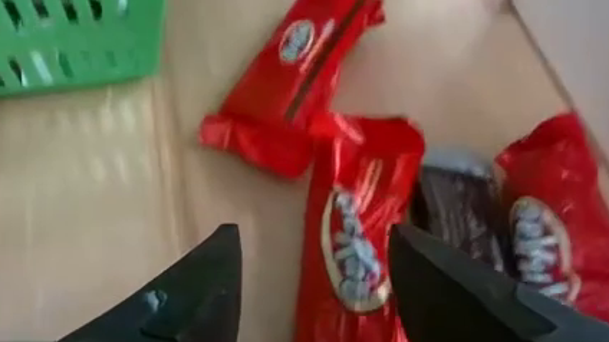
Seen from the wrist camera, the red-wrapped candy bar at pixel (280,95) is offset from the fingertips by 1.1 cm to the left.
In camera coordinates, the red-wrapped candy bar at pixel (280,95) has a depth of 14.9 cm.
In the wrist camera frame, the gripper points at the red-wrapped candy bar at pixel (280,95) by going up.
